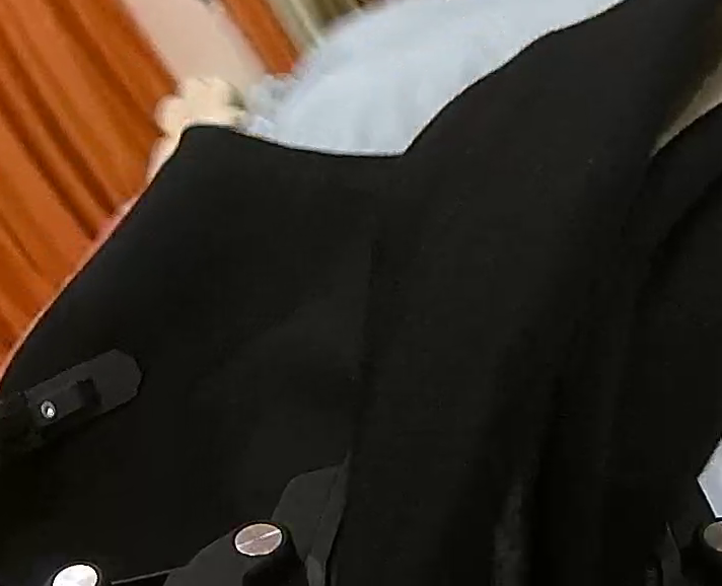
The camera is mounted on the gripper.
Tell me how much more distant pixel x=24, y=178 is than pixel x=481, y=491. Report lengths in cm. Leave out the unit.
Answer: 195.8
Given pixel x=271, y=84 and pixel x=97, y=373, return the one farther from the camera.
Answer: pixel x=271, y=84
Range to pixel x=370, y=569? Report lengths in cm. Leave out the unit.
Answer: 7.6
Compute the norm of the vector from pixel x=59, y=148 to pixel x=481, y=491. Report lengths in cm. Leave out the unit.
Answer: 242.1
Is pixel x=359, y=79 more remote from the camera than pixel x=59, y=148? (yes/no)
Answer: no
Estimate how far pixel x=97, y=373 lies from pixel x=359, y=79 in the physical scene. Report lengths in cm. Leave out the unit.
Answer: 88.1
